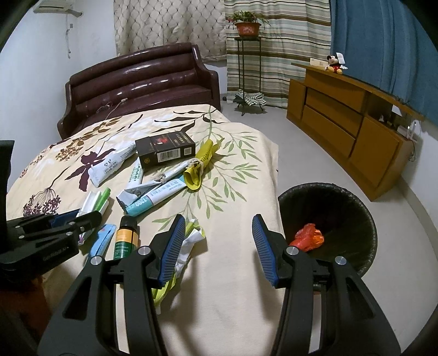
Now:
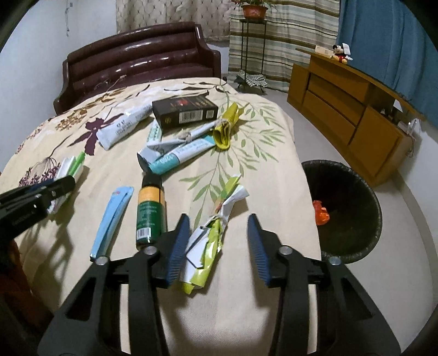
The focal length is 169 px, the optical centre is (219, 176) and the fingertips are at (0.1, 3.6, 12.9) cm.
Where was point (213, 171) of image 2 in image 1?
[182, 212]
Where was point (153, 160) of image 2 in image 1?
[130, 202]
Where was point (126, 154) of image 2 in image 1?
[112, 193]
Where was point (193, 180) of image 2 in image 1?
[165, 221]
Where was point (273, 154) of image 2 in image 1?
[242, 193]
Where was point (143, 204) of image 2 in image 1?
[118, 243]
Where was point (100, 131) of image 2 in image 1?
[91, 168]
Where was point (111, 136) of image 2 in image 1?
[100, 175]
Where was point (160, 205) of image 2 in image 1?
[132, 245]
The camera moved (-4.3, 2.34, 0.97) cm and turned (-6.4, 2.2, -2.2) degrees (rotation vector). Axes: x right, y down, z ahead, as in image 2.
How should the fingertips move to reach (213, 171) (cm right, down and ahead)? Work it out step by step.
In image 1: (182, 212)
Lens distortion: small
Corrected for the turn = (182, 212) rotated by (6.4, -2.2, 2.2) degrees = (175, 191)
Parallax in x = 175 - 213 = -38 px
Pixels from centre = 175 - 219 = -44 px
Depth = (focal length × move right - pixels from centre × move ahead) / parallax = (169 × (-4.3) - (-44) × 0.97) / (-38) = (-726.7 - (-42.68)) / (-38) = -684.02 / (-38) = 18.0 cm
Right of the camera = (x - centre x) × depth / focal length = (213 - 219) × 18.0 / 169 = -0.6 cm
Down from the camera = (y - centre y) × depth / focal length = (171 - 176) × 18.0 / 169 = -0.5 cm
From the fingertips = (right, down, depth) - fingertips = (-0.6, -0.5, 18.0) - (0.1, 3.6, 12.9) = (-0.7, -4.1, 5.1) cm
If I closed now, would that point be between the fingertips? no
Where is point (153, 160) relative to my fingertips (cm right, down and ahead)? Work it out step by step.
In image 1: (130, 202)
Lens distortion: too large to triangulate
Depth by eye ≈ 16.5 cm
Right of the camera ≈ -6.7 cm
Down from the camera ≈ -1.7 cm
From the fingertips = (right, down, depth) - fingertips = (-6.7, -1.7, 16.5) - (0.1, 3.6, 12.9) = (-6.8, -5.3, 3.6) cm
If I closed now, would that point be between the fingertips? no
